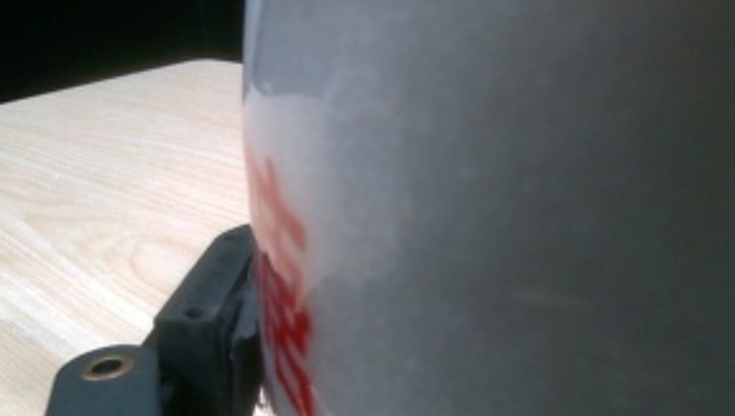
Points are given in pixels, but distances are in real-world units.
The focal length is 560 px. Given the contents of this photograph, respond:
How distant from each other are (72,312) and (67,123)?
31.1cm

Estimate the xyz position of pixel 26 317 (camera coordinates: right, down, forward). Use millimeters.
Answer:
(-145, 47, 234)

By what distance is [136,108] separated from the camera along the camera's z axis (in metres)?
0.527

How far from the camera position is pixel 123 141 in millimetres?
438

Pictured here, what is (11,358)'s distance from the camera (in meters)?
0.210

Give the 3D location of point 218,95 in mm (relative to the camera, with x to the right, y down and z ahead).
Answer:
(-148, -111, 556)

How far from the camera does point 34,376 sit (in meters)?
0.201

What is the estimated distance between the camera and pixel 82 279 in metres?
0.260

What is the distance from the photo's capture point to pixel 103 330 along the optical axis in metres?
0.224

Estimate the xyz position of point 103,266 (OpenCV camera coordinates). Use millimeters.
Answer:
(-129, 29, 270)

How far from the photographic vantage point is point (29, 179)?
375 mm

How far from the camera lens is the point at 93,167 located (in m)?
0.391

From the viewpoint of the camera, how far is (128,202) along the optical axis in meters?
0.337
